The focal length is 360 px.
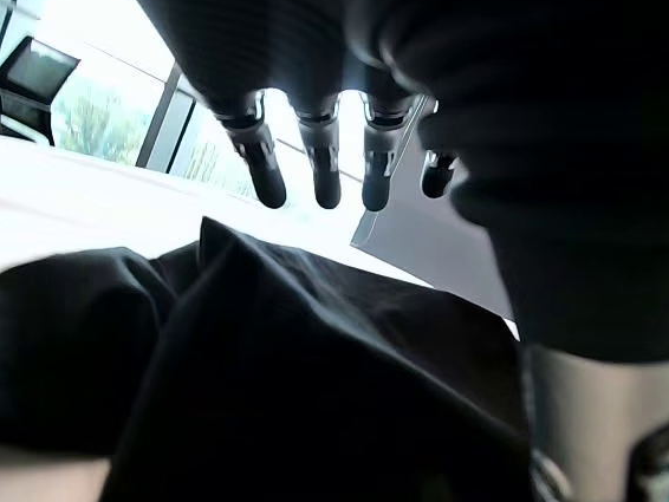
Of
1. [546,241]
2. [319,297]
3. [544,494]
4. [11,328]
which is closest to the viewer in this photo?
[546,241]

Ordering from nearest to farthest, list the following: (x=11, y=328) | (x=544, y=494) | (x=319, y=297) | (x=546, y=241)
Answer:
(x=546, y=241)
(x=544, y=494)
(x=11, y=328)
(x=319, y=297)

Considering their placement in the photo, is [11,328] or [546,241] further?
[11,328]

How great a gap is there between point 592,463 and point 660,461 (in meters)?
0.011

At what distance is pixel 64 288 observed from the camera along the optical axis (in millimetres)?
147

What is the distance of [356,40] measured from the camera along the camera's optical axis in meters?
0.075

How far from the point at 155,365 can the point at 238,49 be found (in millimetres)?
104

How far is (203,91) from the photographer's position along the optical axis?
10.7 centimetres

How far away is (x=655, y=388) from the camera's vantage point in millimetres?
60

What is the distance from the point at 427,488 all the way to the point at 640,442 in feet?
0.243

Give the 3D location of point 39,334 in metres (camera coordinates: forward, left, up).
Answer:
(0.133, 0.106, -0.030)

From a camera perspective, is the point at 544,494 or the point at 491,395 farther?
the point at 491,395

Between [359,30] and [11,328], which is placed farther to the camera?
[11,328]

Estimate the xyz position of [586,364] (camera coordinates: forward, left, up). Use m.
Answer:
(0.063, -0.046, -0.021)

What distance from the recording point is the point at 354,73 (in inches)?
3.94

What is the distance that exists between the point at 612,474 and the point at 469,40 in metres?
0.085

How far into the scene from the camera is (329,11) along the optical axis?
3.02 inches

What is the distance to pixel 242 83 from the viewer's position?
10.1 centimetres

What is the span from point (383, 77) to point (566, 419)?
0.095m

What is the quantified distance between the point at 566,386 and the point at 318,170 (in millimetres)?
125

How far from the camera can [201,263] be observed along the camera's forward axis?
182 millimetres

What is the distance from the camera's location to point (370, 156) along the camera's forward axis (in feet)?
0.541

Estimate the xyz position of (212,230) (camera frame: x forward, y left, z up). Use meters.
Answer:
(0.195, 0.065, 0.011)
